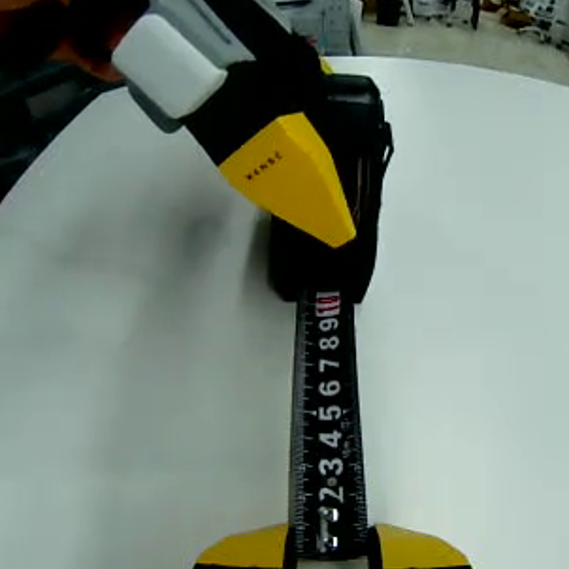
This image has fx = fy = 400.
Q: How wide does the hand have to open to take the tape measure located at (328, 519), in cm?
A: about 2.2 cm
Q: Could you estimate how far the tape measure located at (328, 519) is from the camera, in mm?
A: about 112 mm
